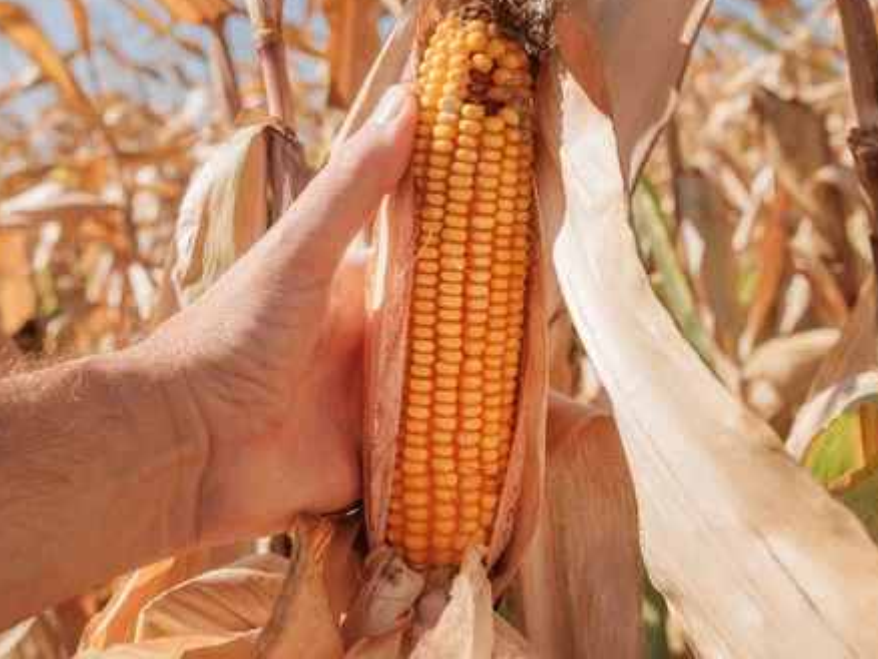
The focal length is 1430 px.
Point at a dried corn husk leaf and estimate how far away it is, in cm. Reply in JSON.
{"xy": [682, 415], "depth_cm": 40.0}
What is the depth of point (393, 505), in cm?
50.3
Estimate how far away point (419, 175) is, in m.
0.507
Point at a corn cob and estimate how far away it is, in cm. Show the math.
Pixel: (464, 291)
Endpoints: (444, 563), (484, 19)
Size in the image = sqrt((484 - 444)^2 + (563 - 19)^2) = 545 px
Real size: about 18.8 cm
Distance from the camera = focal length * real size / size in the image = 1430 * 18.8 / 545 = 49.3 cm
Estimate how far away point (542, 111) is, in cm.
49.8
